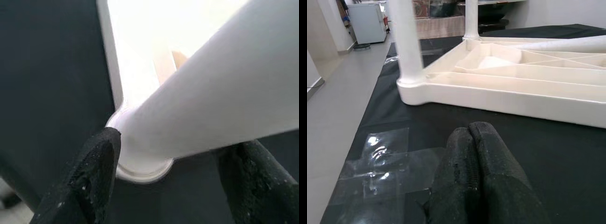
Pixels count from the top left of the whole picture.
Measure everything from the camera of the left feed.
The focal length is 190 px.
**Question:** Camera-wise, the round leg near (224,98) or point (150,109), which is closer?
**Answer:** The round leg near (224,98).

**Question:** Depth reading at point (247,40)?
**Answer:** 60 millimeters.

